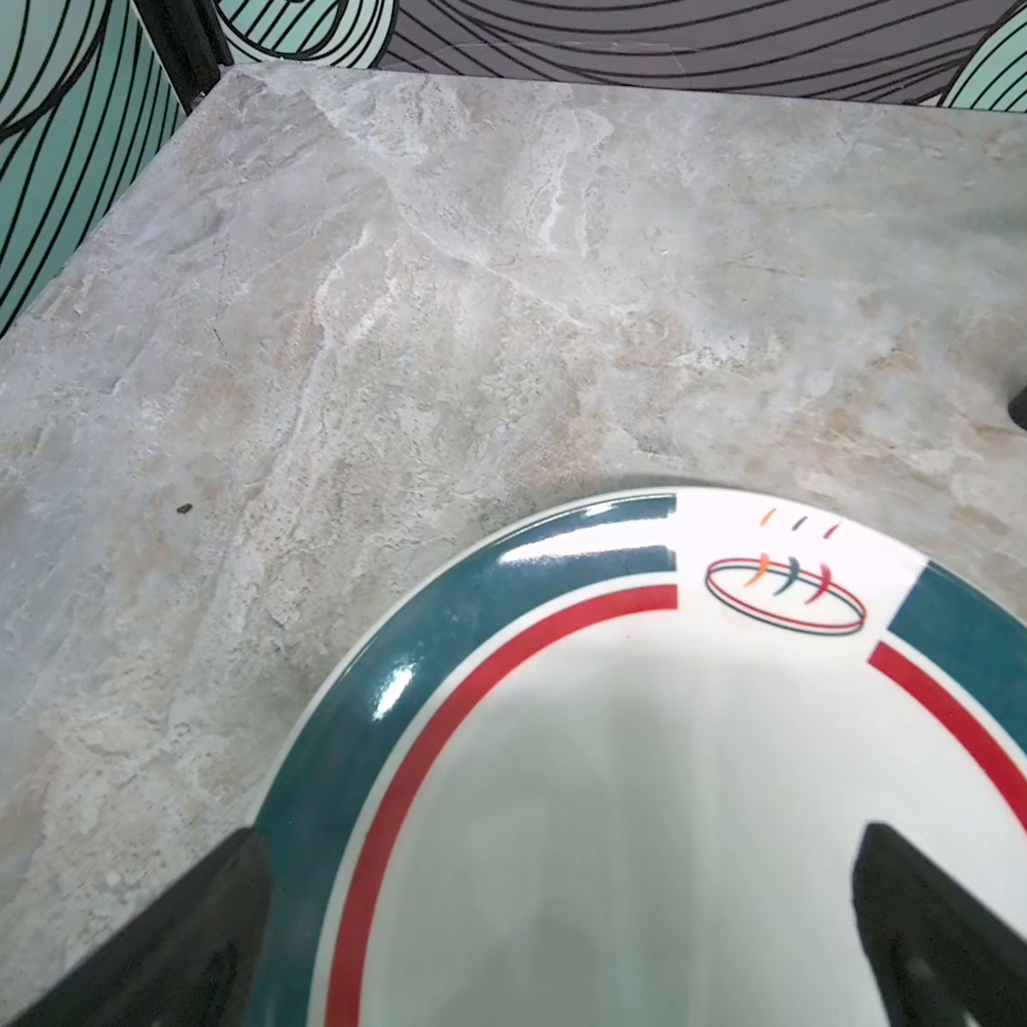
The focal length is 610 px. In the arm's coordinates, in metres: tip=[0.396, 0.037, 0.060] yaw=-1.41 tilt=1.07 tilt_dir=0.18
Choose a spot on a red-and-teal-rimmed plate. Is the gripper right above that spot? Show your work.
Red-and-teal-rimmed plate: at (595, 763)
Spot straight below the gripper: (563, 880)
Gap right in the picture ≈ 0.008 m
Gap up in the picture ≈ 0.023 m
Picture right, in the arm's axes = (cos(yaw), sin(yaw)) = (cos(-1.41), sin(-1.41)) = (0.160, -0.987)
Picture up, in the arm's axes = (-sin(yaw), cos(yaw)) = (0.987, 0.160)
Move = gap right × picture right + gap up × picture up = 0.008 × (0.160, -0.987) + 0.023 × (0.987, 0.160) = (0.024, -0.004) m
Goal = tip + move = (0.396, 0.037) + (0.024, -0.004) = (0.420, 0.033) m
Length of the move = √(0.024² + (-0.004)²) = 0.024 m
Lined up (within 0.02 m)? 0.024 ≥ 0.02, so no
